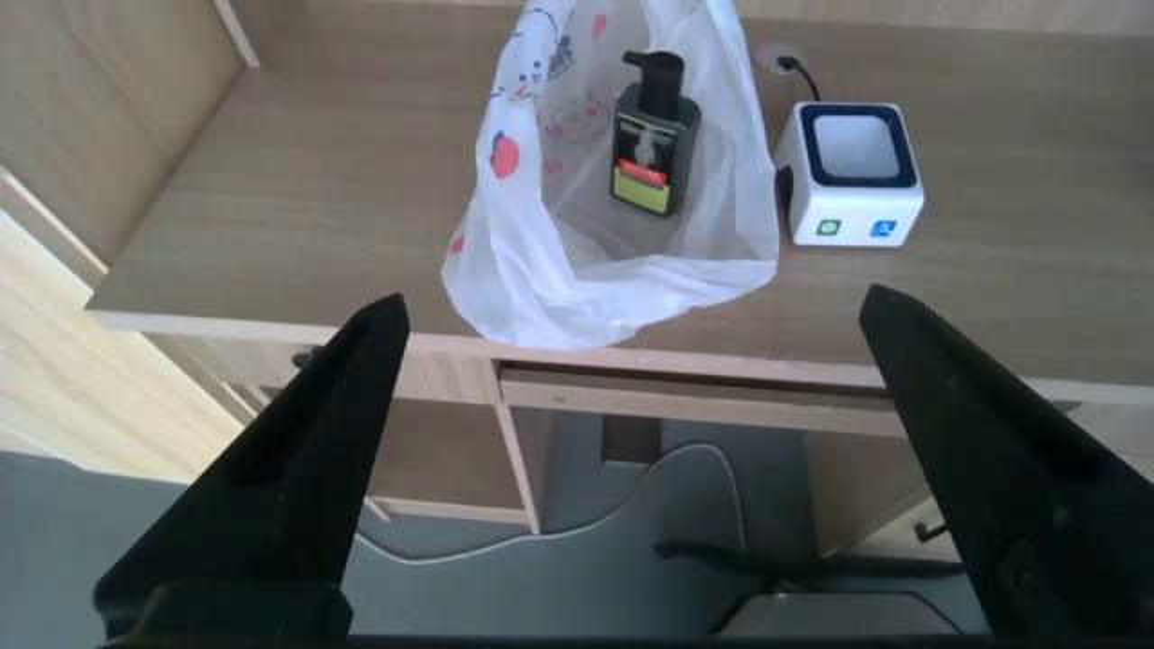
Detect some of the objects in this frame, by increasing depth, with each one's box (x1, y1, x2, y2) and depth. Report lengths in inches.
- white plastic bag: [442, 0, 779, 350]; 14.6 in
- black pump bottle: [611, 50, 701, 216]; 18.2 in

